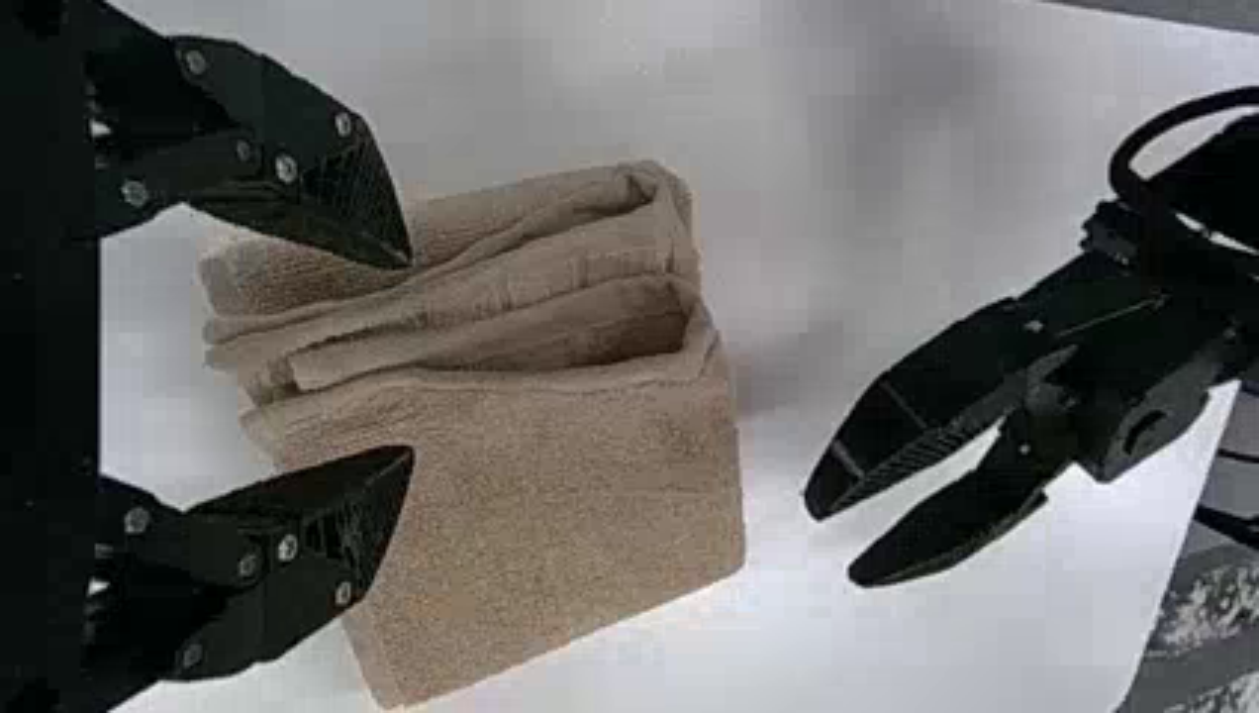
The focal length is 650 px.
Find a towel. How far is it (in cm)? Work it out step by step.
Pixel: (562, 491)
Endpoints: (431, 200), (532, 658)
Size in pixels = √((532 − 431)² + (658 − 200)²) = 469 px
True size ≈ 19.5 cm
Depth = focal length × true size ÷ size in pixels = 650 × 19.5 ÷ 469 = 27.0 cm
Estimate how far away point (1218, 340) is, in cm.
21.1
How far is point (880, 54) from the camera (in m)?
0.303
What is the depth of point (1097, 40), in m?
0.352
